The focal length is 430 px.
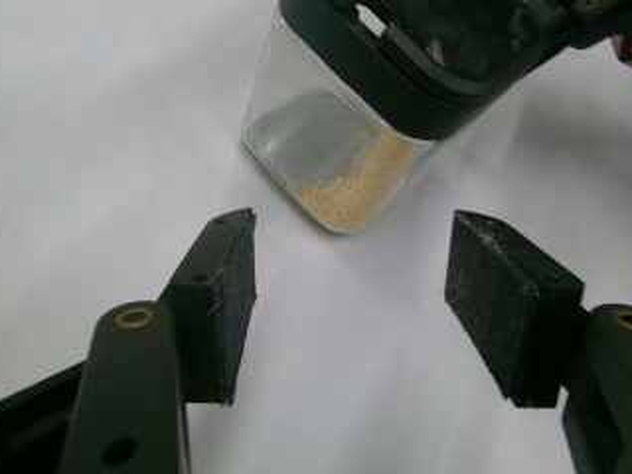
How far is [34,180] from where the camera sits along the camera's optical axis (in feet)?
0.50

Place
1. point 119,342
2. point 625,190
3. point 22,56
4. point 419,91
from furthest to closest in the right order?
point 625,190
point 22,56
point 419,91
point 119,342

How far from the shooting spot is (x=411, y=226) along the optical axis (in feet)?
0.67

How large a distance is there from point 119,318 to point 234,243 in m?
0.03

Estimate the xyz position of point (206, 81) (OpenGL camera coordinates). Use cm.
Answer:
(-5.1, 7.3, -19.9)

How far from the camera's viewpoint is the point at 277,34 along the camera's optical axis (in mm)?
142

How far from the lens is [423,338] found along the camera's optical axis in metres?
0.18

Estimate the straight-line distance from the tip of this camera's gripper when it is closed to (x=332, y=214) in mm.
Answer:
64

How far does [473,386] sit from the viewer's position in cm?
17.6

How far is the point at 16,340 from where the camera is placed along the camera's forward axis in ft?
0.42

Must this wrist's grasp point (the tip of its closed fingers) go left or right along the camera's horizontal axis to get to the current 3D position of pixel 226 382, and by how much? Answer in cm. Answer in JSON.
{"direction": "left", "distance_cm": 2.5}

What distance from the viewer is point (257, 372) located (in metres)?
0.15

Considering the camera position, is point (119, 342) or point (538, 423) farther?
point (538, 423)

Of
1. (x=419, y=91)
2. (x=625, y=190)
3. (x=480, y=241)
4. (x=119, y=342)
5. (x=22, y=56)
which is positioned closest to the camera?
(x=119, y=342)

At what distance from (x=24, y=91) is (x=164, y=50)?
0.06m

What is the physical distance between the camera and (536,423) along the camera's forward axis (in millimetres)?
178

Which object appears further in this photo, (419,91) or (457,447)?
(457,447)

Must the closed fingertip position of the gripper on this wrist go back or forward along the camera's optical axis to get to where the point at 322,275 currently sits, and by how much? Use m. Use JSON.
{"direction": "forward", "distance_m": 0.063}

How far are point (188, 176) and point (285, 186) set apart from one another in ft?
0.13

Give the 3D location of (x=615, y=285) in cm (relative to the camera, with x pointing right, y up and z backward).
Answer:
(16.3, -2.6, -23.4)

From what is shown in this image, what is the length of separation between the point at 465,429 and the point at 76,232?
0.532 feet

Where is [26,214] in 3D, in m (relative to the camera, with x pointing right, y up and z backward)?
(-0.100, 0.008, -0.145)

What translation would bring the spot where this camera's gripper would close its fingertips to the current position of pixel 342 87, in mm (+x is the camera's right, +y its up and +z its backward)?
(0, 50, -25)

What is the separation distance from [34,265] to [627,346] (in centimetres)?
15.8

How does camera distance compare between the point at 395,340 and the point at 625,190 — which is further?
the point at 625,190

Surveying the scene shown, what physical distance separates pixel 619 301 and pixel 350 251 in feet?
0.51

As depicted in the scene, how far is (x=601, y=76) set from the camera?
33.4cm
